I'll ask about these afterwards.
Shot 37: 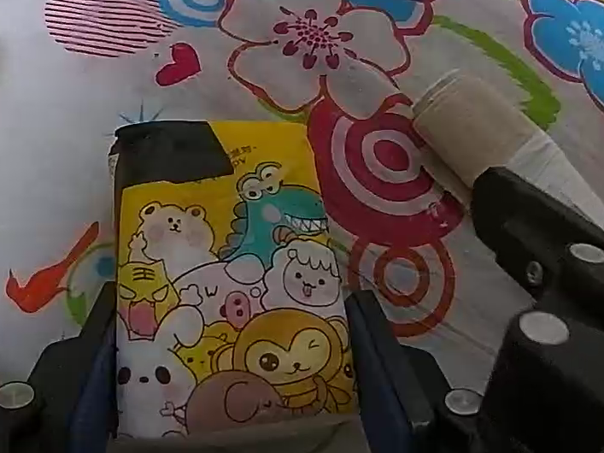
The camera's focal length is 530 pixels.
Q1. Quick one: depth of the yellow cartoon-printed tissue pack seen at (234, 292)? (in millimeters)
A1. 104 millimeters.

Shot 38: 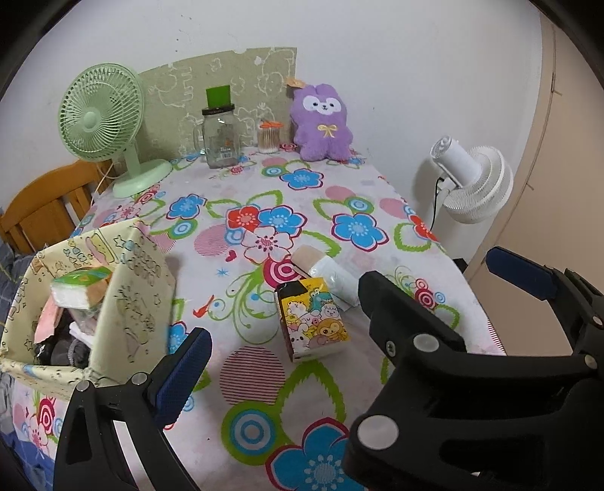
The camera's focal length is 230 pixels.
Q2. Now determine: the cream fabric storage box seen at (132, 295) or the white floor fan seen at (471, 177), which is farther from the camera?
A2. The white floor fan.

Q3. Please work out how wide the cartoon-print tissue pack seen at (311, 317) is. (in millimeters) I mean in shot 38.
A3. 53 millimeters.

